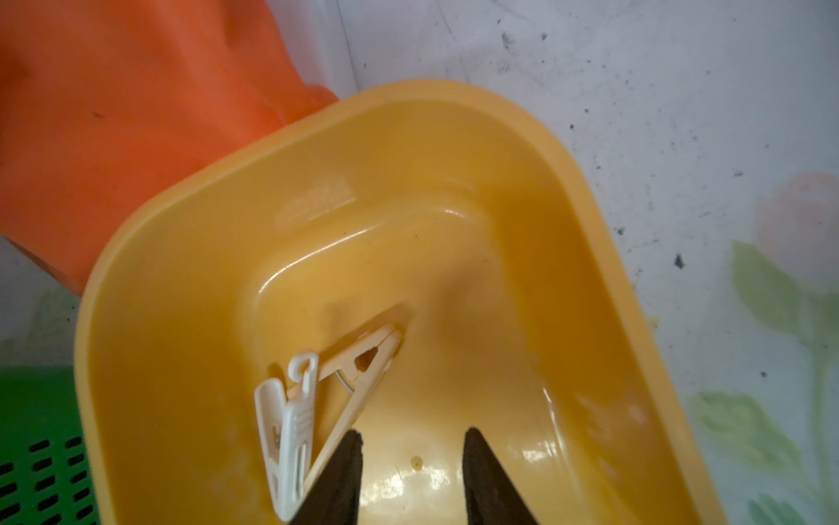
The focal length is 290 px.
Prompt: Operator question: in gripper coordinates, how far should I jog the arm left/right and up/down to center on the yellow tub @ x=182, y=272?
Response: 9.0 centimetres to the left / 3.8 centimetres up.

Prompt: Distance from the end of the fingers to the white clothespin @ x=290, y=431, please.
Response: 5.3 centimetres.

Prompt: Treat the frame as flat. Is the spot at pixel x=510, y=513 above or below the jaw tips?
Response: Below.

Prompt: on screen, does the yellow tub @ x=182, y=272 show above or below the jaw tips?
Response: Above.

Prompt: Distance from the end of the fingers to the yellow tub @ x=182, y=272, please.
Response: 10.5 centimetres.

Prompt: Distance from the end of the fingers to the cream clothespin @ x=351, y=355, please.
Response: 4.6 centimetres.

